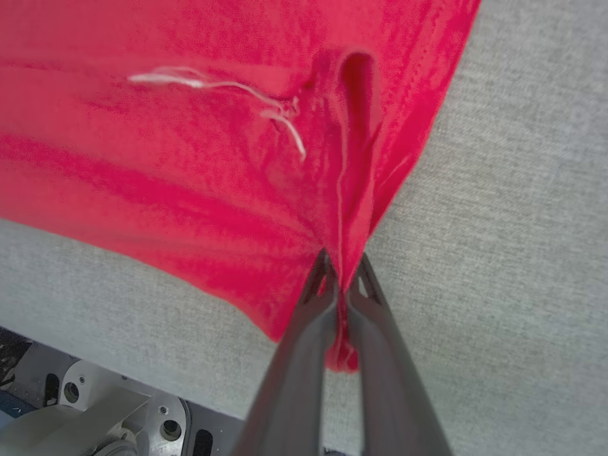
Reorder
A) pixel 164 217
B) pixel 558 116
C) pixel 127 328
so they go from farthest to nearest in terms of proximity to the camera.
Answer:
1. pixel 127 328
2. pixel 164 217
3. pixel 558 116

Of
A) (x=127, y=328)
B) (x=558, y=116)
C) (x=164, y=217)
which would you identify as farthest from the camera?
(x=127, y=328)

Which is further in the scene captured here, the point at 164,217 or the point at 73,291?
the point at 73,291

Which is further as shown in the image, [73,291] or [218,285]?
[73,291]

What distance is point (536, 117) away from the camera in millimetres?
90

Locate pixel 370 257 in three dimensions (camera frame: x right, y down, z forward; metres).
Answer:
(0.024, 0.011, 0.109)

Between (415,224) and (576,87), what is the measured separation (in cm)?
6.4

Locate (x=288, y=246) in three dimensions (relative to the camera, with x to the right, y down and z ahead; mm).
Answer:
(-5, 6, 111)

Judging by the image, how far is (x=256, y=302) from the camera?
11.9cm

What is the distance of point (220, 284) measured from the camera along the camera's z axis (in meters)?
0.122

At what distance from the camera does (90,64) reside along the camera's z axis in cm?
11.7

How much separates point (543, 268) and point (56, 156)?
0.185m

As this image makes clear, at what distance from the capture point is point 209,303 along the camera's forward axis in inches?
5.13

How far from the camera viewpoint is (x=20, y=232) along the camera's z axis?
0.476 feet

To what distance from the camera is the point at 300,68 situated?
101 mm

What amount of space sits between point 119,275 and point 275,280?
7.2 cm

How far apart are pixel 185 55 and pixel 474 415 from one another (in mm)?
167

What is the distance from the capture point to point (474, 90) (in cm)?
9.3

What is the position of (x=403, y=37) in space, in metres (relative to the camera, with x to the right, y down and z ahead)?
(0.031, -0.059, 0.093)

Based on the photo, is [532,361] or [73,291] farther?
[73,291]

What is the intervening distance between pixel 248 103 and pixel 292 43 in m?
0.024

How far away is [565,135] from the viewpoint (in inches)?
3.49

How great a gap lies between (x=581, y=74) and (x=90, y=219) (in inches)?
7.06
